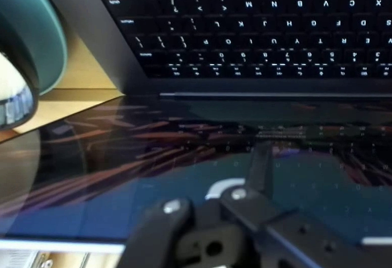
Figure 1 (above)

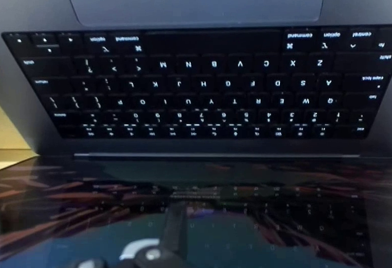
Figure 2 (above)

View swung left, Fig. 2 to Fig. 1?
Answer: Yes
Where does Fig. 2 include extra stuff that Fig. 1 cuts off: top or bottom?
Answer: Top
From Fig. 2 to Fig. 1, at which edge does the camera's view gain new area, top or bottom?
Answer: Bottom
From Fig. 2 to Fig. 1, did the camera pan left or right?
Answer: Left
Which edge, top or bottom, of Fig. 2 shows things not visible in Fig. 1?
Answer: Top
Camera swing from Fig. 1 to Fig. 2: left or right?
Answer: Right
